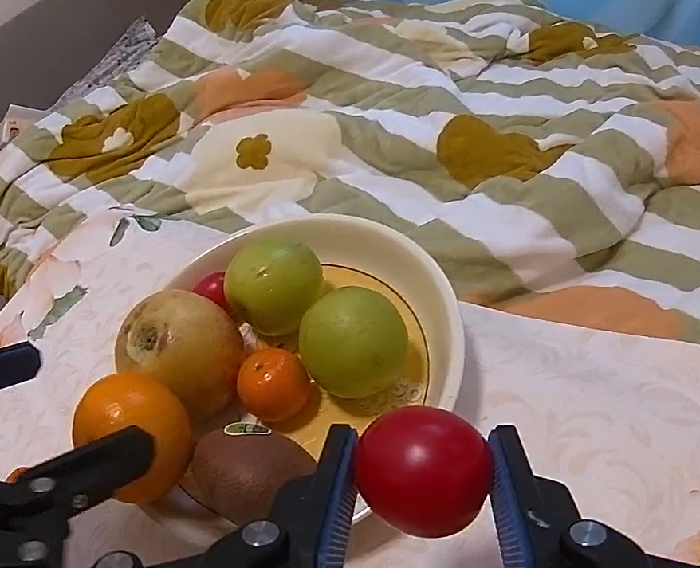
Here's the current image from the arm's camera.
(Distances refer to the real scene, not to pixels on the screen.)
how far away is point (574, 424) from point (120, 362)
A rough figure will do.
229 millimeters.
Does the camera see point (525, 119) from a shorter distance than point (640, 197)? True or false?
False.
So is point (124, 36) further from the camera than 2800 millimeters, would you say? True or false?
False.
